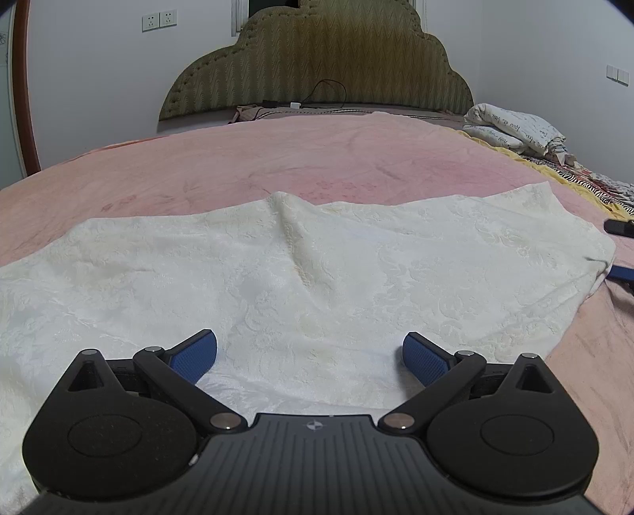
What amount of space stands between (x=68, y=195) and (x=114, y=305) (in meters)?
0.287

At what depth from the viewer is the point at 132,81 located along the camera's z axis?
3.242 ft

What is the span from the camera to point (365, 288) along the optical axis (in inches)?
7.10

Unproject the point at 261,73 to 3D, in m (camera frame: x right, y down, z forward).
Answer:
(-0.256, -0.947, 1.201)

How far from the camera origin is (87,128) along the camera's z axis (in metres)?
1.007

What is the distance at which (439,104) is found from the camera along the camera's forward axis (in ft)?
5.612

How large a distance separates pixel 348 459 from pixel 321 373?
0.086 meters

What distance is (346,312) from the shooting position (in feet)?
0.540

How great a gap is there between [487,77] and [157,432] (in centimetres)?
257.5

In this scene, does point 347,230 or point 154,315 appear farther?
point 347,230

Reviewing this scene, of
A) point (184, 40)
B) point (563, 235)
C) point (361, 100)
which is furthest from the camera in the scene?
point (361, 100)

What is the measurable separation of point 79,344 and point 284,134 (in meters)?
0.516

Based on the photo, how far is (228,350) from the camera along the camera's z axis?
141mm

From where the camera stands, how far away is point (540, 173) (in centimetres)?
50.5

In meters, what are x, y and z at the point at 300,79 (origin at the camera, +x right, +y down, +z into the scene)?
(-0.067, -0.965, 1.292)

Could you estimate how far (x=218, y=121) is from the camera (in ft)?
4.214

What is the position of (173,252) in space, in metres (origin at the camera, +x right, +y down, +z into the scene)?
(-0.108, -0.011, 0.207)

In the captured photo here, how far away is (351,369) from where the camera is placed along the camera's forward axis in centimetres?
13.3

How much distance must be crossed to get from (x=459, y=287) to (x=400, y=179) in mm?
212

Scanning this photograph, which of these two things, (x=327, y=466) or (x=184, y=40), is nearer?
(x=327, y=466)

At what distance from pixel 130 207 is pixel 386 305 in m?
0.273

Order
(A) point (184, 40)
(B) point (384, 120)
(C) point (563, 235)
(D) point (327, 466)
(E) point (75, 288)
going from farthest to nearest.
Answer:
(A) point (184, 40), (B) point (384, 120), (C) point (563, 235), (E) point (75, 288), (D) point (327, 466)

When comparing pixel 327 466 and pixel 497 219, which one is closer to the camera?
pixel 327 466
